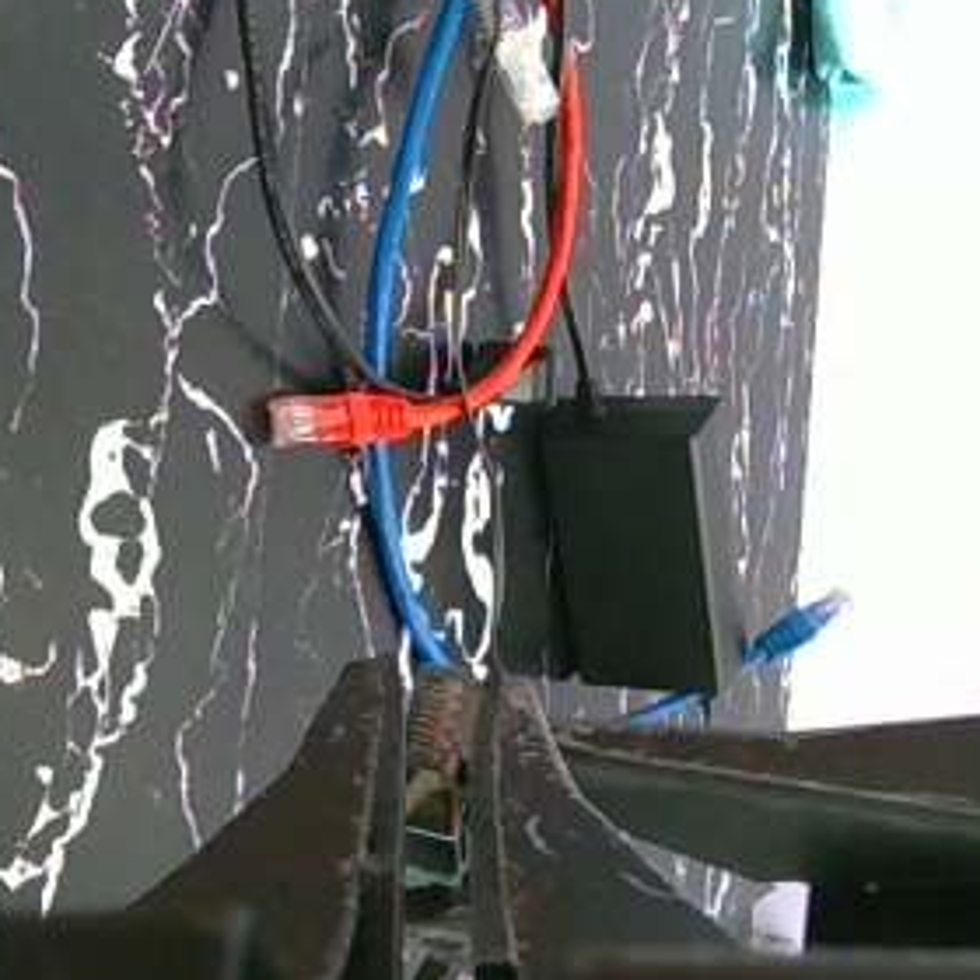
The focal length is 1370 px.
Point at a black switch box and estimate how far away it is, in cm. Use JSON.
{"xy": [638, 463], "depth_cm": 46.6}
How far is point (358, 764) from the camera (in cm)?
11.1
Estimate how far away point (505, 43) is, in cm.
39.6
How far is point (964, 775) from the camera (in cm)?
16.7
